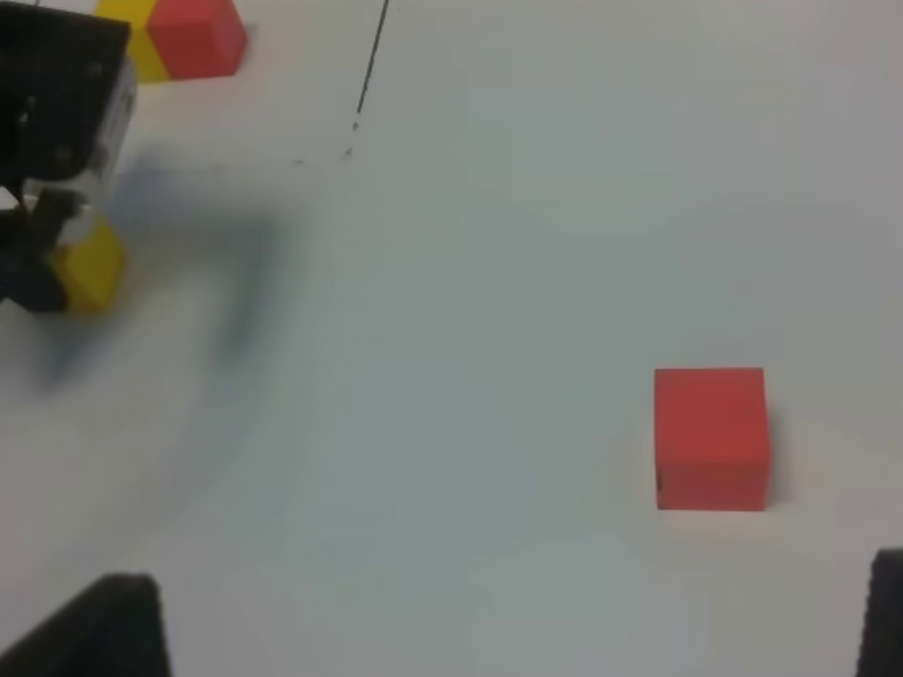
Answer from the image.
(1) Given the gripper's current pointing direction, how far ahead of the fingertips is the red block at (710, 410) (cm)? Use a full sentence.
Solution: Counting only the direction the gripper points, the red block at (710, 410) is ahead of the jaw tips by 22 centimeters.
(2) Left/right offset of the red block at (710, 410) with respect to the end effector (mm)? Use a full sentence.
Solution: The lateral offset of the red block at (710, 410) from the gripper fingertips is 90 millimeters right.
